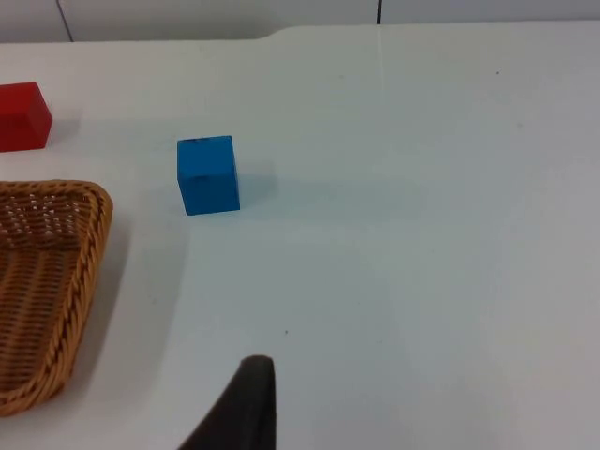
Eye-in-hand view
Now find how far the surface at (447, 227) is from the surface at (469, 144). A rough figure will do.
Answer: 12 cm
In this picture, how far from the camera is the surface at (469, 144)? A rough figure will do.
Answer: 58 cm
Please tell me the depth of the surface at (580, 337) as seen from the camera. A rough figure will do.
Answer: 43 cm
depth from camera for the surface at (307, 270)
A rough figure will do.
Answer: 48 cm
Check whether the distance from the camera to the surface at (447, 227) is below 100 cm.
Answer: yes
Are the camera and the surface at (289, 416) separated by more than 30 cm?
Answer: yes
